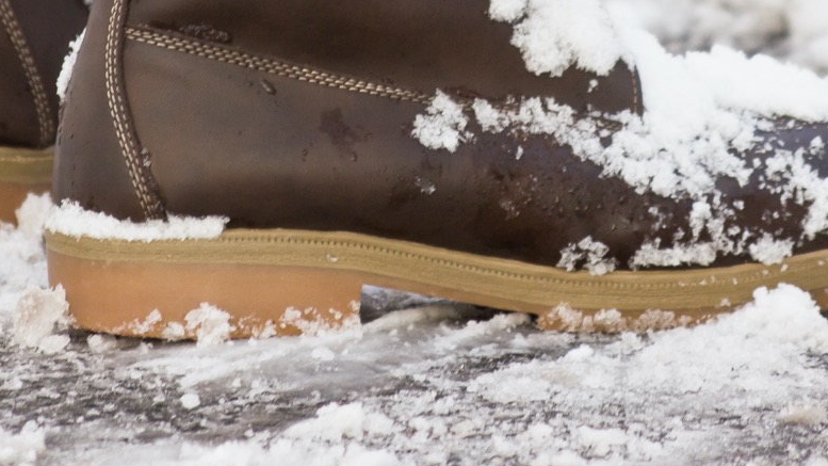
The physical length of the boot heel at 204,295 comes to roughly 10.5 centimetres.
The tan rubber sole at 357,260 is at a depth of 91.4 centimetres.
